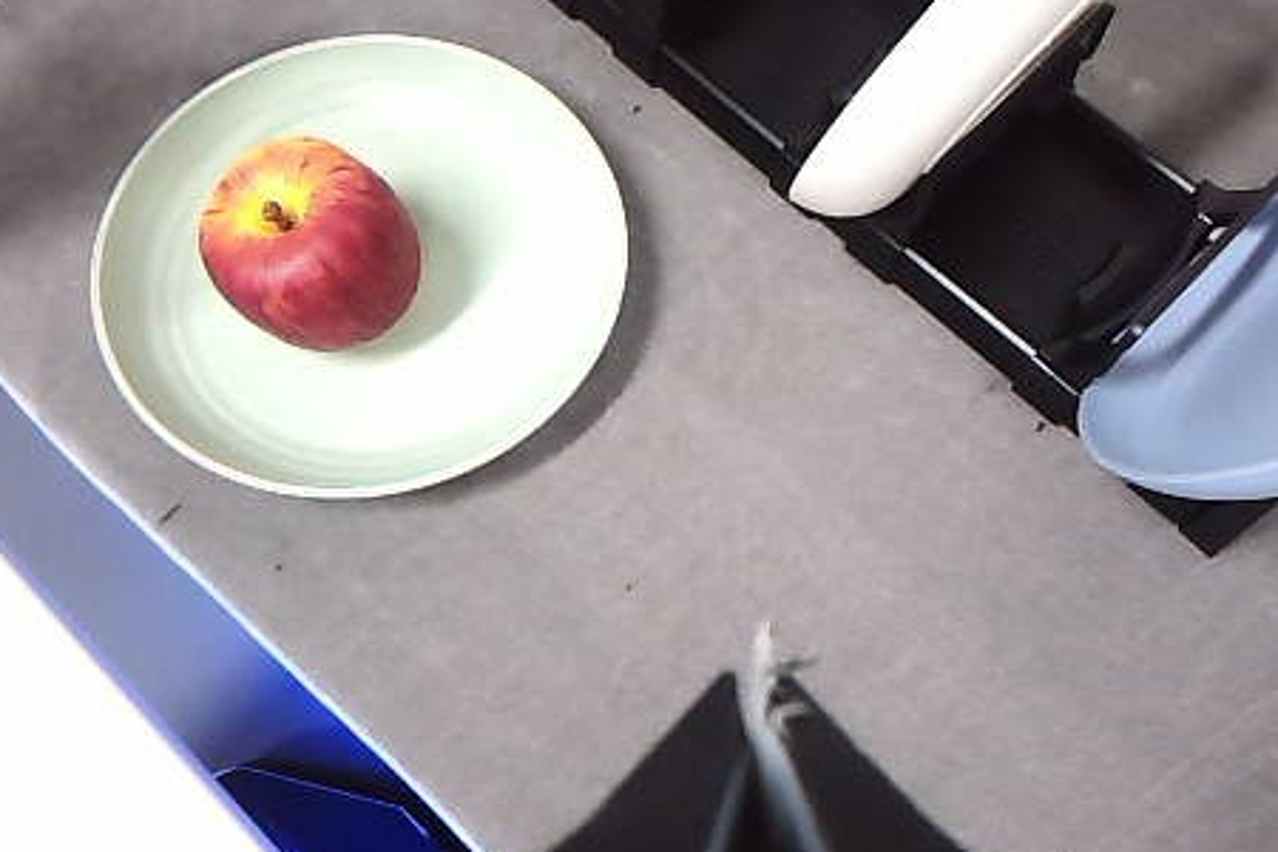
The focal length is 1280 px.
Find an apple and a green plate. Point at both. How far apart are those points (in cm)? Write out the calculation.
Apple: pixel (310, 242), depth ≈ 44.2 cm
Green plate: pixel (504, 180), depth ≈ 52.6 cm
Difference in the image plane ≈ 6.4 cm
Depth difference = 52.6 - 44.2 = 8.4 cm
Straight-line distance = sqrt(difference in the image plane^2 + depth difference^2) = sqrt(6.4^2 + 8.4^2) = 10.6 cm
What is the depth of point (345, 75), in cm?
52.5
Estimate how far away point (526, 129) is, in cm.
52.5
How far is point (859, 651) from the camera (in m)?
0.47
